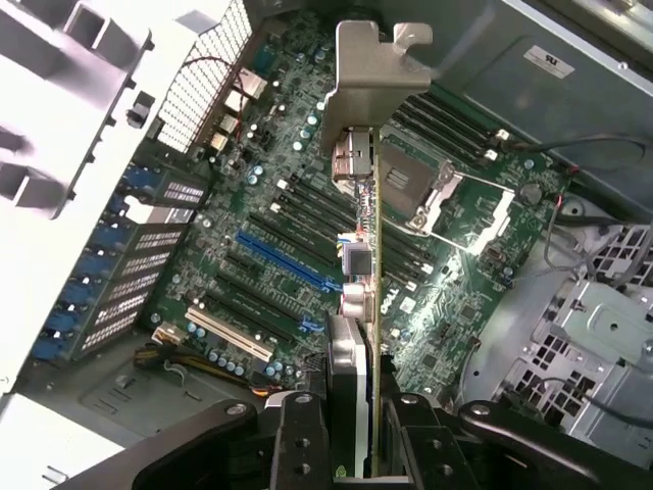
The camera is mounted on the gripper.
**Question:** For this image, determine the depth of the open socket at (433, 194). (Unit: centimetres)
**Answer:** Looks like 36.3 centimetres.

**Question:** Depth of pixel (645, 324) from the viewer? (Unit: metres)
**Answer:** 0.304 metres.

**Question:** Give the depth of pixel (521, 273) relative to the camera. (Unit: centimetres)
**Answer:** I'd say 37.8 centimetres.

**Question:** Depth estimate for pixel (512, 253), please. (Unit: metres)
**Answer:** Its depth is about 0.375 metres.

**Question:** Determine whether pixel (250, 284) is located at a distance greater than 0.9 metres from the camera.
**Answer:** no

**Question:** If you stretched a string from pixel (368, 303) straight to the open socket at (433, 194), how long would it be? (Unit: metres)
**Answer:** 0.248 metres or so.

